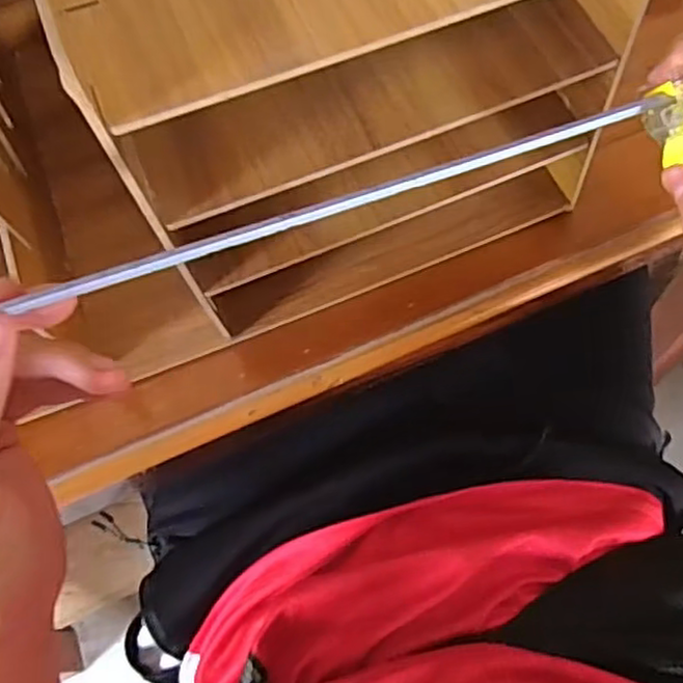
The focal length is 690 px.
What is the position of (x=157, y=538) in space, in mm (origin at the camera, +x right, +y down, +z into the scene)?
(-120, 130, 497)

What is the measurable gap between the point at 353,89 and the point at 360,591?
0.273 meters

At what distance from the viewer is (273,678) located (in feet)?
1.308

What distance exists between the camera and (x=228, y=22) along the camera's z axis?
262 millimetres

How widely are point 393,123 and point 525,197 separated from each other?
149mm

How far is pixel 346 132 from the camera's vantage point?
1.035 ft

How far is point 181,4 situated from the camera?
268mm

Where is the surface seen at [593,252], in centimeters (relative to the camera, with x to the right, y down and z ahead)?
(16.4, -5.9, 42.8)

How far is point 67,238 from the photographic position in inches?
18.23

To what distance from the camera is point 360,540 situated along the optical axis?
426 mm

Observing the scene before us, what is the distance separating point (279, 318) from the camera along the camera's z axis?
426 mm

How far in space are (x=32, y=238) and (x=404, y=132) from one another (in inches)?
8.34

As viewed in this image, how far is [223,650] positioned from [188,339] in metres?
0.183

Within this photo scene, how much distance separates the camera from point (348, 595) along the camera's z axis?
0.405 metres

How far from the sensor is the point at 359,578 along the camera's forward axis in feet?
1.339

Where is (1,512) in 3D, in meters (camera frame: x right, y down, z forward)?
(-0.103, 0.052, 0.234)

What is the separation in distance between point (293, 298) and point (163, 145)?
0.130 m
